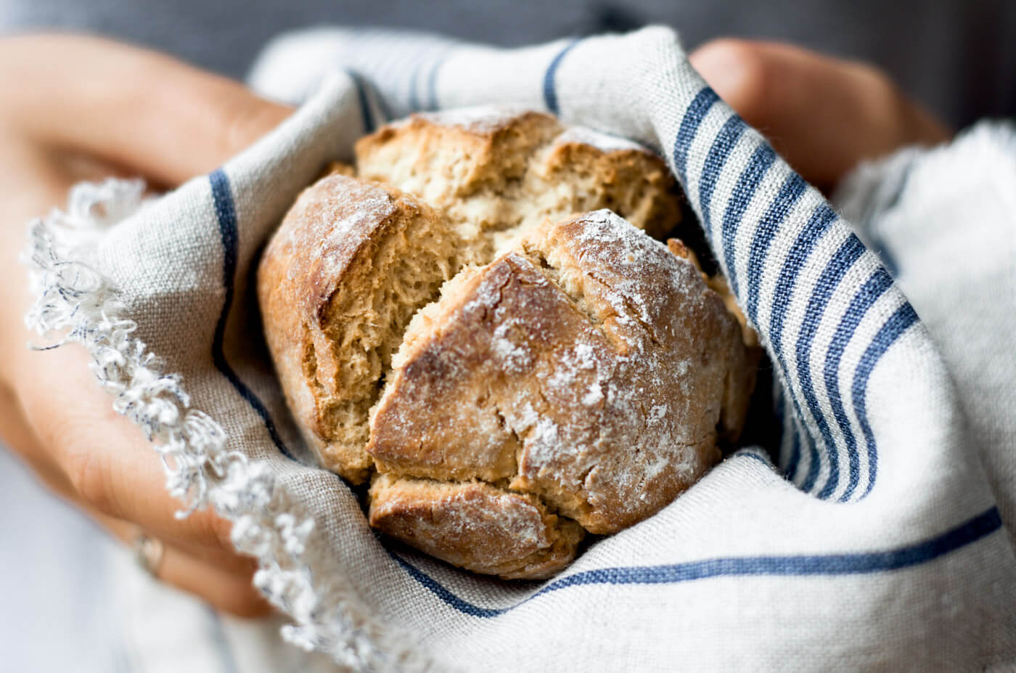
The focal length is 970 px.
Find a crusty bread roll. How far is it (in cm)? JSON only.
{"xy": [502, 337], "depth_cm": 22.8}
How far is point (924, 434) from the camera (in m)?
0.214
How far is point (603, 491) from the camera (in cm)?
23.3
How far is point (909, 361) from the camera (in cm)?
21.9
